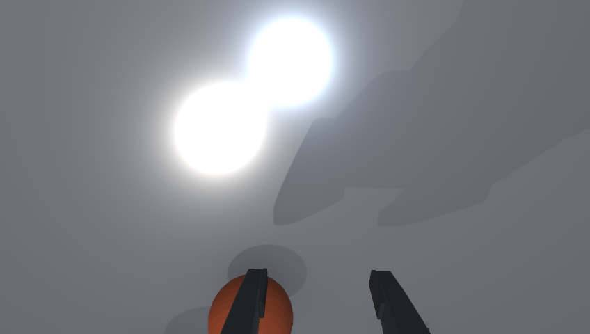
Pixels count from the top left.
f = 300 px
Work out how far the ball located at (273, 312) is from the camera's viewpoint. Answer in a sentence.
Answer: Along the camera's viewing axis, the ball located at (273, 312) is 13.7 cm out.
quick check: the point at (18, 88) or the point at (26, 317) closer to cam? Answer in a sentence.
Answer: Between the point at (18, 88) and the point at (26, 317), the one closer to the camera is the point at (18, 88).
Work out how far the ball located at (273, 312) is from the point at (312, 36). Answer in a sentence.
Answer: Measured in 3D, the distance from the ball located at (273, 312) to the point at (312, 36) is 12.0 cm.
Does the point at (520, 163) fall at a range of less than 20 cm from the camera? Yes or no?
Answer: Yes.
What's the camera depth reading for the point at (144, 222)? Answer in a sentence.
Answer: The z-distance from the camera to the point at (144, 222) is 15.2 cm.
